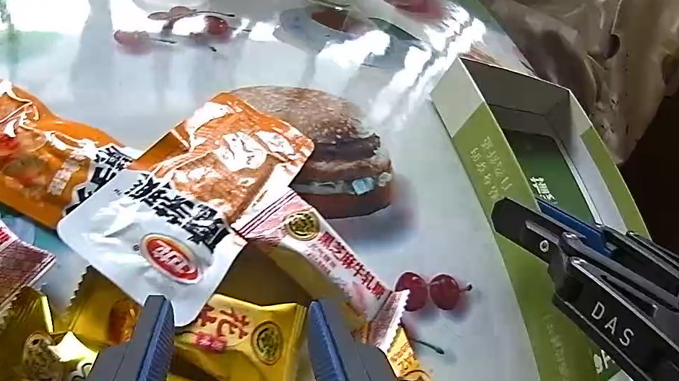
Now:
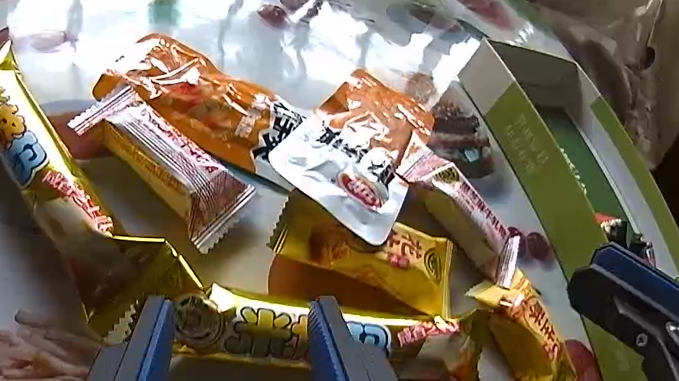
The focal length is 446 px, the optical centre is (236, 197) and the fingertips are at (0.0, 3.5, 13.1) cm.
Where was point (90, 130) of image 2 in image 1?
out of view
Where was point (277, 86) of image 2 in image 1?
[119, 123]
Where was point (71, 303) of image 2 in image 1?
out of view
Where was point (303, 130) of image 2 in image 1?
[115, 185]
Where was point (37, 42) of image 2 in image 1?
out of view
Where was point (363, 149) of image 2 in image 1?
[187, 202]
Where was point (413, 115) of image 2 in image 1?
[283, 144]
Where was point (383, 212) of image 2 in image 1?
[197, 283]
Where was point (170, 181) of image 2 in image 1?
out of view
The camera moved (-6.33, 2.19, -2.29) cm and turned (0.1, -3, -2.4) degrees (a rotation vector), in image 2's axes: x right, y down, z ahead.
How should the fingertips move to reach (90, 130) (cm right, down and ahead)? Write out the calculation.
Same point in image 1: out of view, so can't triangulate
Depth by eye ≈ 16.4 cm
Right of the camera ≈ -5.6 cm
Down from the camera ≈ -2.6 cm
From the fingertips = (right, down, depth) - fingertips = (-5.6, -2.6, 16.4) - (0.0, 3.5, 13.1) = (-5.6, -6.1, 3.3) cm
Between the fingers? no
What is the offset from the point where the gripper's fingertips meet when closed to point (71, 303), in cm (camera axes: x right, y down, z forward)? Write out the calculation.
Same point in image 1: out of view, so can't triangulate
Depth by eye ≈ 14.1 cm
Right of the camera ≈ -5.6 cm
Down from the camera ≈ 3.6 cm
From the fingertips = (right, down, depth) - fingertips = (-5.6, 3.6, 14.1) - (0.0, 3.5, 13.1) = (-5.6, 0.1, 1.0) cm
Between the fingers? no
